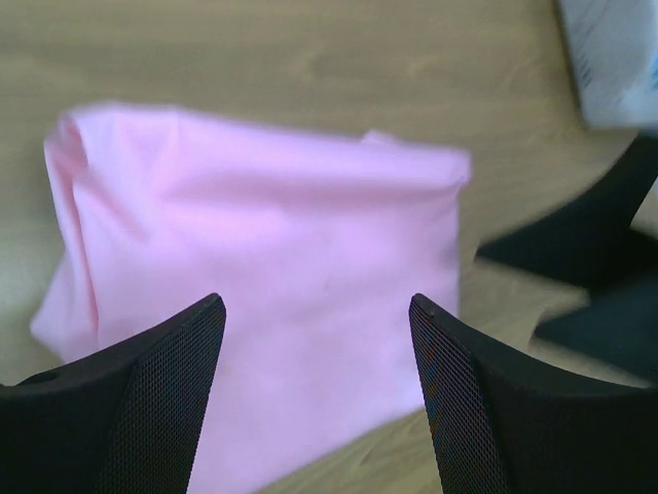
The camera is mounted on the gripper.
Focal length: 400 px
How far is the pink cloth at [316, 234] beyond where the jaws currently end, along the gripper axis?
approx. 96mm
